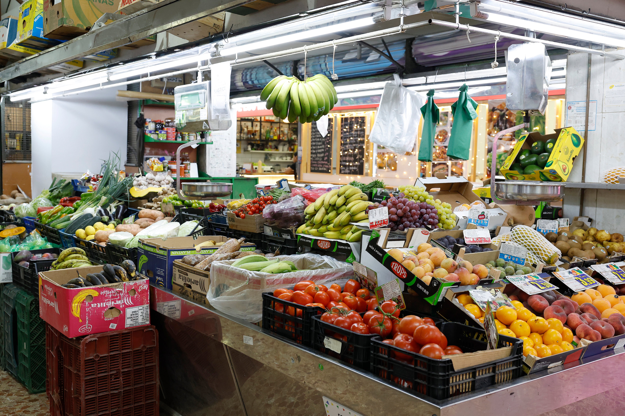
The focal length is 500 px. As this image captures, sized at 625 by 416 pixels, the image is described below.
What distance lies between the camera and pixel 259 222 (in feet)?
11.5

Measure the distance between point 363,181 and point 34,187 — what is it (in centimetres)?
616

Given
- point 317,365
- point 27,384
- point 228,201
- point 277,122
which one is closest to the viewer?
point 317,365

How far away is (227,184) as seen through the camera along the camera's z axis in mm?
4219

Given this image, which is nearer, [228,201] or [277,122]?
[228,201]

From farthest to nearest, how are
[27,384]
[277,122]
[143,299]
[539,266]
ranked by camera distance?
1. [277,122]
2. [27,384]
3. [143,299]
4. [539,266]

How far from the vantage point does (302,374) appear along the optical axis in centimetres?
210

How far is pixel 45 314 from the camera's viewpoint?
311 cm

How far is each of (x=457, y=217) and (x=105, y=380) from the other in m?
2.37

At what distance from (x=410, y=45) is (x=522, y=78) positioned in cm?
282

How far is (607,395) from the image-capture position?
2240mm

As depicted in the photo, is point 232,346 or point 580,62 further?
point 580,62

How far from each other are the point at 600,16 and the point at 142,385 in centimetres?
365

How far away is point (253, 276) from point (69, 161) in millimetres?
7203

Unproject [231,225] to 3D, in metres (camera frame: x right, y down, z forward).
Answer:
(-0.61, 0.13, 3.76)

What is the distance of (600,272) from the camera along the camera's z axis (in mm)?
2744

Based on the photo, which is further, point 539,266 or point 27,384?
point 27,384

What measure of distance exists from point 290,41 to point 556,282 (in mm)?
2253

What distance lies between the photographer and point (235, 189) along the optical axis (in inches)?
343

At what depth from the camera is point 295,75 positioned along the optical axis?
6.70m

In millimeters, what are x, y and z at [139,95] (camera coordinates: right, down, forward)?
(-2791, -1816, 8055)

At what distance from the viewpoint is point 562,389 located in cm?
189

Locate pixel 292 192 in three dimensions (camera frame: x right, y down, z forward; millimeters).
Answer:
(-158, -123, 3877)
